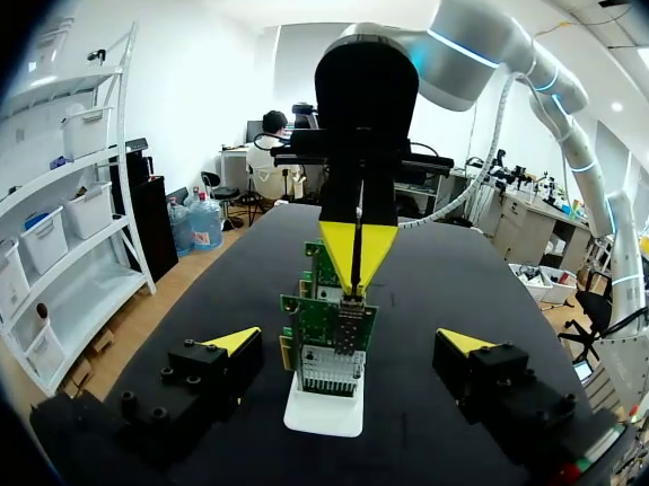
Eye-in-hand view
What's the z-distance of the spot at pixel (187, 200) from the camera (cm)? 193.3
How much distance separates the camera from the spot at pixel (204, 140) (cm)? 227.1
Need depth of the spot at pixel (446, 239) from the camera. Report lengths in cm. 60.8
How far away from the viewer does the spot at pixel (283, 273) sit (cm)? 43.1
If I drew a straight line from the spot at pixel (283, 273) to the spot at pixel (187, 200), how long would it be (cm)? 197.9
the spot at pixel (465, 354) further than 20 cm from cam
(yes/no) no
